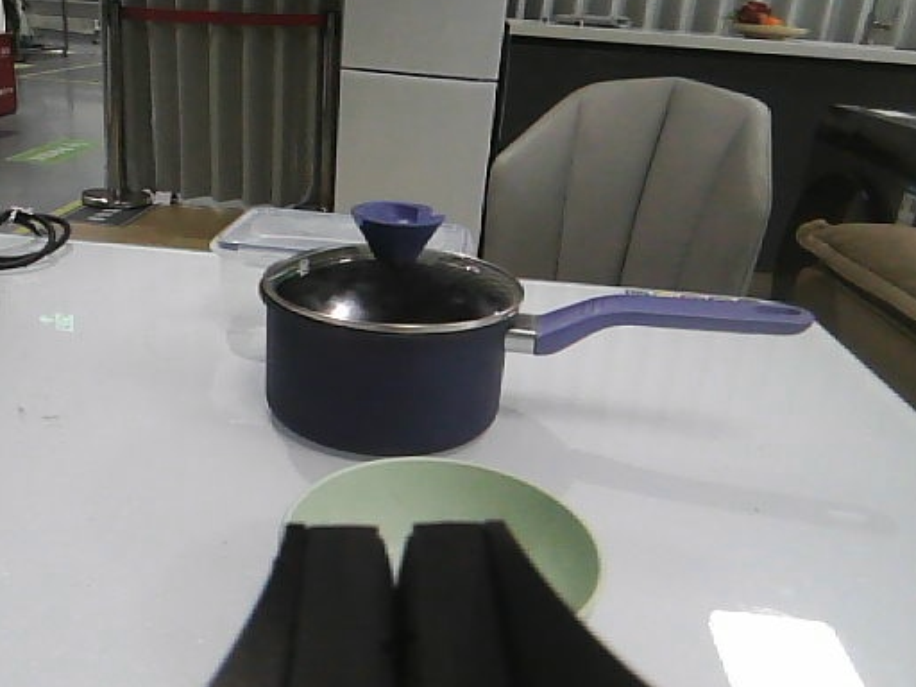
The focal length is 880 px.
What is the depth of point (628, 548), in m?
0.479
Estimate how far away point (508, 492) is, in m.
0.421
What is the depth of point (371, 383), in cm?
51.9
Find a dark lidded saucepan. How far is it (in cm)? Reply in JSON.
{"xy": [385, 364], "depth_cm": 51.2}
